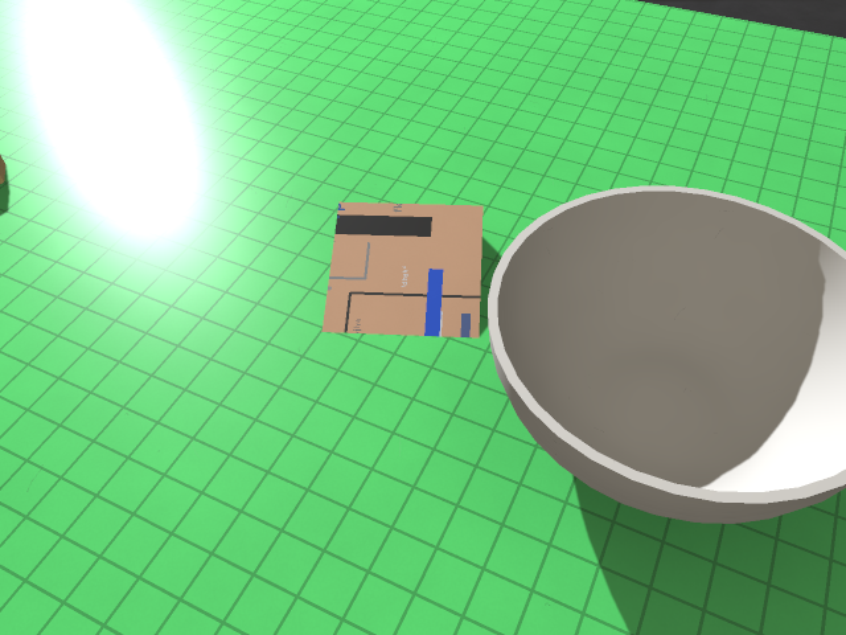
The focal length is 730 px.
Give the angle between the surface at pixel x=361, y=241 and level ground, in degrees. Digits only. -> 16
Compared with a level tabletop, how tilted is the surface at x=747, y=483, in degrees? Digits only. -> 41
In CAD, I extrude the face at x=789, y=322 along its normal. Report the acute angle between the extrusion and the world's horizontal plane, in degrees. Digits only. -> 30
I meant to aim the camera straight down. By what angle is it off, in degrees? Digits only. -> 41
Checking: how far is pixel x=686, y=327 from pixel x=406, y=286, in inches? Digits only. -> 4.3
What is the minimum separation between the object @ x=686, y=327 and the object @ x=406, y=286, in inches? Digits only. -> 1.1
